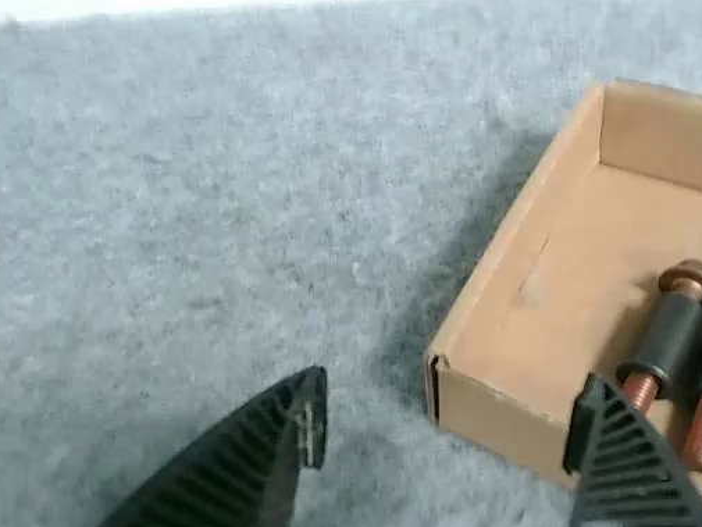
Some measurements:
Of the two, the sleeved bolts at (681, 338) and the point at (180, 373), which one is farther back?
the point at (180, 373)
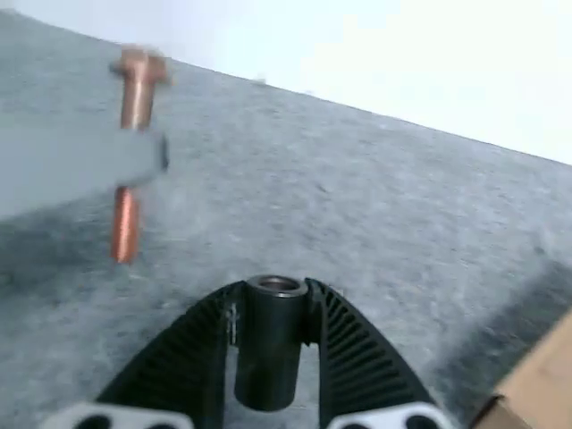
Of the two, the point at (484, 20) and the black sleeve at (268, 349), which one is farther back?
the point at (484, 20)
